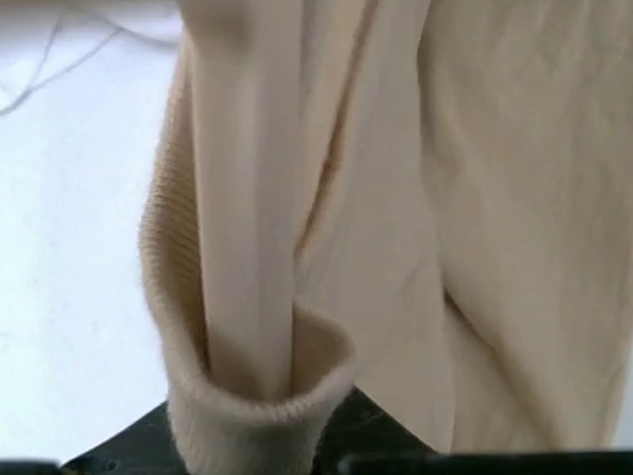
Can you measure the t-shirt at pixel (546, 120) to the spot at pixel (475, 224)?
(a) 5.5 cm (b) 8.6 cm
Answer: a
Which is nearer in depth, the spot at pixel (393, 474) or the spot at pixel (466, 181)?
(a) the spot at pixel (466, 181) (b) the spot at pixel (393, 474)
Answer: b
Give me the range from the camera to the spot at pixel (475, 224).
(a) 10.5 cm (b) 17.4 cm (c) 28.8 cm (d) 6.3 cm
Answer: c
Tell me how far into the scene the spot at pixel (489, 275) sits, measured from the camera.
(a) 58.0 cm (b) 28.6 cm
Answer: b
